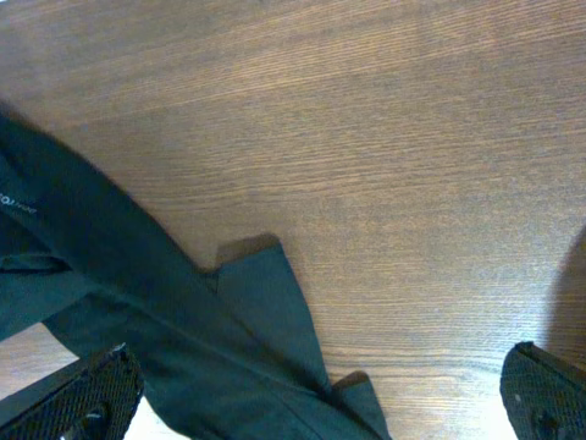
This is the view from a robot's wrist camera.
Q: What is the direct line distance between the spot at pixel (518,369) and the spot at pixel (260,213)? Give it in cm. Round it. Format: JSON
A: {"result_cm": 31}
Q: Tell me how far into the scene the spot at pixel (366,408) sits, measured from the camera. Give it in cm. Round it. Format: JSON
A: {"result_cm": 35}
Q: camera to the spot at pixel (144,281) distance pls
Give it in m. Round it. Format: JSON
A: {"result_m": 0.41}
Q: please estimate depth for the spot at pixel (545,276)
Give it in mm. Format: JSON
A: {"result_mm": 307}
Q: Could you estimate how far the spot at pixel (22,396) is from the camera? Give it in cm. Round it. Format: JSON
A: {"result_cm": 7}
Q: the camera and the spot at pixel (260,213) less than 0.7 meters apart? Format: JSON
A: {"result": true}
